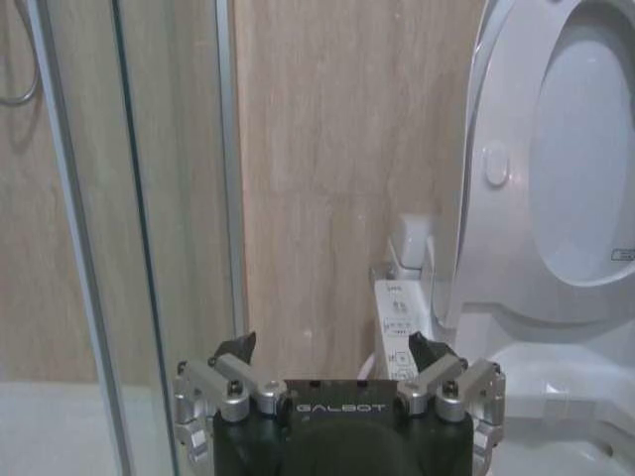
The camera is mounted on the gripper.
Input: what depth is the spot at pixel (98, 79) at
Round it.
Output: ~13 inches
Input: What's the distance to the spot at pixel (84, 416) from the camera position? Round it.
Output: ~33 inches
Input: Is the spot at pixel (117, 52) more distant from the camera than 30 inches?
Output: no
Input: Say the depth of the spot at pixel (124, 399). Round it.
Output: ~14 inches
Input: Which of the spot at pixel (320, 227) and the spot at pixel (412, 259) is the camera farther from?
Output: the spot at pixel (320, 227)
